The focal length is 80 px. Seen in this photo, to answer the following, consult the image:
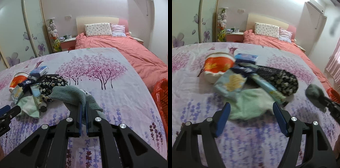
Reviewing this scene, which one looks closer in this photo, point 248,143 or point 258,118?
point 248,143

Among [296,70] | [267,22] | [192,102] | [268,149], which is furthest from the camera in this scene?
[267,22]

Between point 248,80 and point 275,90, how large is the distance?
7.1 centimetres

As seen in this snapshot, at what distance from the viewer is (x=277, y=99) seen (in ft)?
0.532

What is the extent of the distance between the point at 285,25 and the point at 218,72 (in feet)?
8.071

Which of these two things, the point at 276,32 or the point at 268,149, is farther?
the point at 276,32

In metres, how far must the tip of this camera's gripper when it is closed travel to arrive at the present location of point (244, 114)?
0.021

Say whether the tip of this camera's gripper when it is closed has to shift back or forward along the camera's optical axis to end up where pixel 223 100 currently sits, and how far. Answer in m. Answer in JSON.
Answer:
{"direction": "forward", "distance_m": 0.021}

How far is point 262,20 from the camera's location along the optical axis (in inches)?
62.19

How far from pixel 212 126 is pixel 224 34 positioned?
7.049 ft

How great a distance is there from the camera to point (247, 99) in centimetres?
15.1

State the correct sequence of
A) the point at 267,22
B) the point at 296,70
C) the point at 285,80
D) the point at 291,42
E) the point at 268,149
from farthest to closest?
the point at 291,42 → the point at 267,22 → the point at 296,70 → the point at 285,80 → the point at 268,149

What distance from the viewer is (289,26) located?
172.0 cm

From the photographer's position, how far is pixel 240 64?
0.683 ft

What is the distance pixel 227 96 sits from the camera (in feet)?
0.456

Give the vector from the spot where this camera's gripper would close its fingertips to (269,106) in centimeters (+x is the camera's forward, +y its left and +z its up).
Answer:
(1.5, -3.1, -0.7)

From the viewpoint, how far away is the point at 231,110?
132mm

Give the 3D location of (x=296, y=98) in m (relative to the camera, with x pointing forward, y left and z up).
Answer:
(0.200, -0.114, -0.041)

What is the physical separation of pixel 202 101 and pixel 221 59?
0.112 meters

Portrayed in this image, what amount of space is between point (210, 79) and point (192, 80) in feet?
0.217

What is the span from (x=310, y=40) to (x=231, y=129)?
336.3 cm

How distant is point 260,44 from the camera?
3.927 feet

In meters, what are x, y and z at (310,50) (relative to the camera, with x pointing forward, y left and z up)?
(2.435, -2.228, 1.356)

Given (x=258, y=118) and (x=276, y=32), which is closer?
(x=258, y=118)

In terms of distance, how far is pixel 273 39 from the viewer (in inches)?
64.00

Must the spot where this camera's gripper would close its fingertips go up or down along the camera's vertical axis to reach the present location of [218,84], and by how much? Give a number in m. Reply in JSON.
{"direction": "up", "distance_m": 0.035}

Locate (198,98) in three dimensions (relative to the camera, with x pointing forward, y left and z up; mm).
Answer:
(137, 124, -31)
